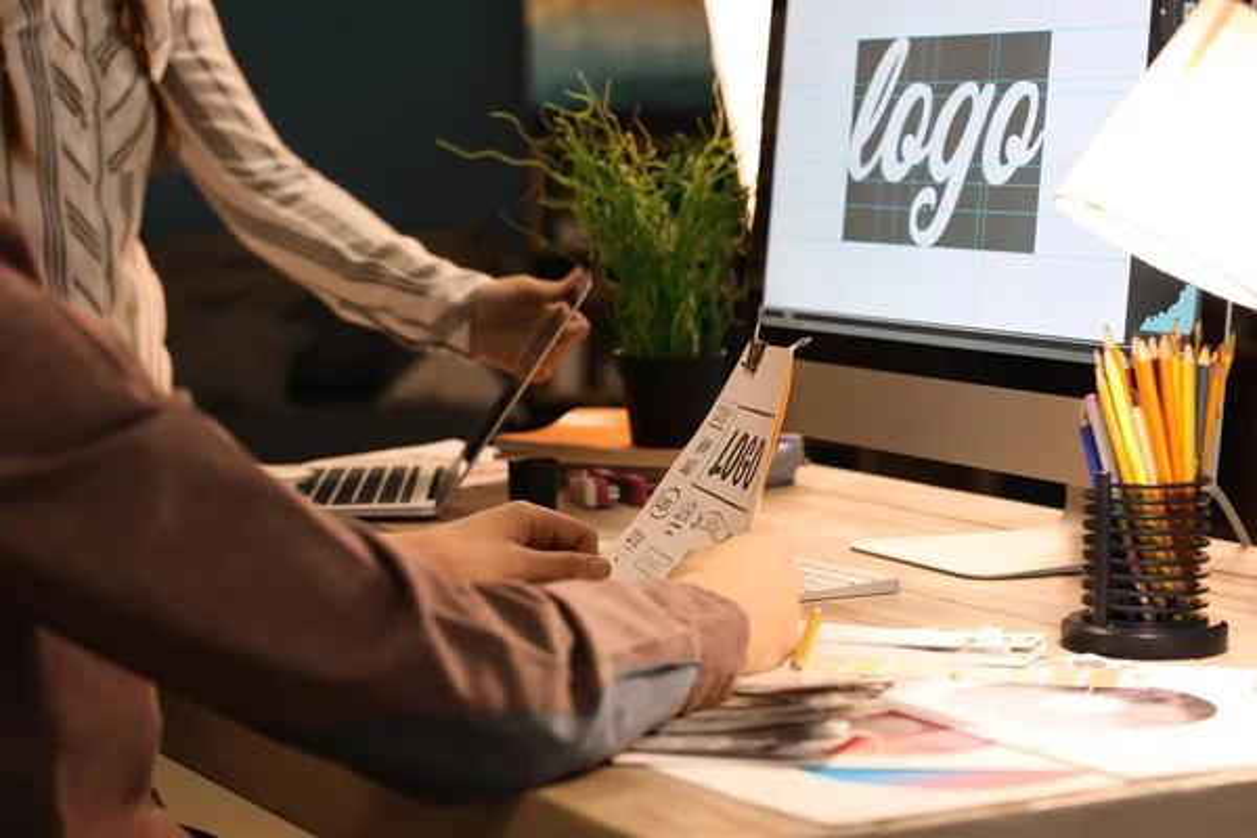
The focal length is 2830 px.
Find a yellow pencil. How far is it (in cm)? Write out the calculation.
Pixel: (1153, 409)
Opposite edges: (1138, 340), (1165, 478)
Span in pixels = √((1165 − 1138)² + (478 − 340)²) = 141 px
Actual span ≈ 8.8 cm
Distance = focal length × actual span / span in pixels = 2830 × 8.8 / 141 = 176.6 cm
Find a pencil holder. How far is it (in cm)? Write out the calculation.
Pixel: (1147, 575)
Opposite edges: (1142, 658), (1151, 487)
Span in pixels = √((1151 − 1142)² + (658 − 487)²) = 171 px
Actual span ≈ 10.7 cm
Distance = focal length × actual span / span in pixels = 2830 × 10.7 / 171 = 177.1 cm
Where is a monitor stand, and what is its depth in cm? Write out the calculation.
Pixel: (996, 547)
Opposite edges: (853, 549), (1082, 541)
Span in pixels = √((1082 − 853)² + (549 − 541)²) = 229 px
Actual span ≈ 16.9 cm
Distance = focal length × actual span / span in pixels = 2830 × 16.9 / 229 = 208.9 cm
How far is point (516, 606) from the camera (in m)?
1.455
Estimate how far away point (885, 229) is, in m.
2.159
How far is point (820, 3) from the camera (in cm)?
224.6
